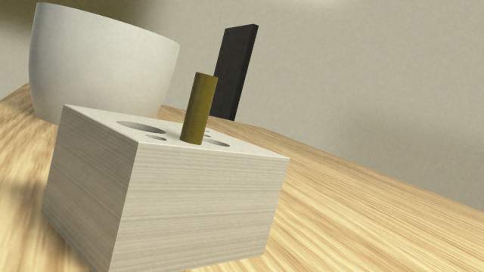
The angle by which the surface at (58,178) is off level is 90 deg.
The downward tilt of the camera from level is 5 deg.
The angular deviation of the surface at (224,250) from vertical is 0 deg.
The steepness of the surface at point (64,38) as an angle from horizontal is 89 deg.
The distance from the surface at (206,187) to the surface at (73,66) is 0.39 metres.
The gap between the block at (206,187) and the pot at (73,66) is 0.26 metres.
